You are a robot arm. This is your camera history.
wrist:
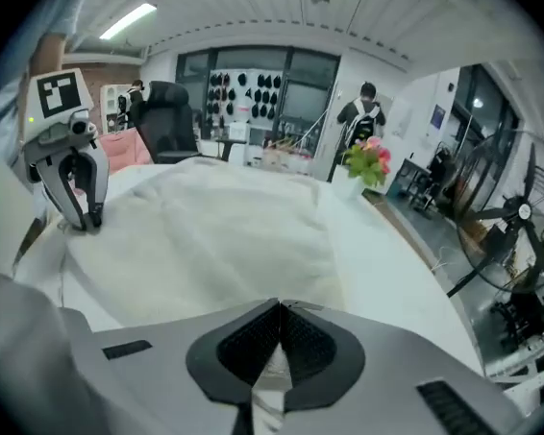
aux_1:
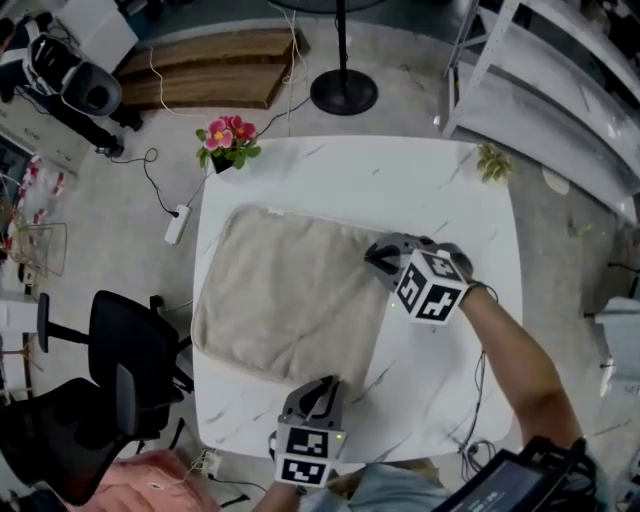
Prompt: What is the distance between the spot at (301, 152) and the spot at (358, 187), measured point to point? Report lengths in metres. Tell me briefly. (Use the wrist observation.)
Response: Roughly 2.75 meters in a straight line.

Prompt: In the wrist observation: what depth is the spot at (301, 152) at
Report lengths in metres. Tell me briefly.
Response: 2.73 meters or so.

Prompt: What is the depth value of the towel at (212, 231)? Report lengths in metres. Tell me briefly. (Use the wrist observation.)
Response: 0.17 meters, roughly.

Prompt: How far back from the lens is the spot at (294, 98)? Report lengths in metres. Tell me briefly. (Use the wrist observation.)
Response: Approximately 2.39 meters.

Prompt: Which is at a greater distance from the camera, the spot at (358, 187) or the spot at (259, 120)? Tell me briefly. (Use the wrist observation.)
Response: That's the spot at (259, 120).

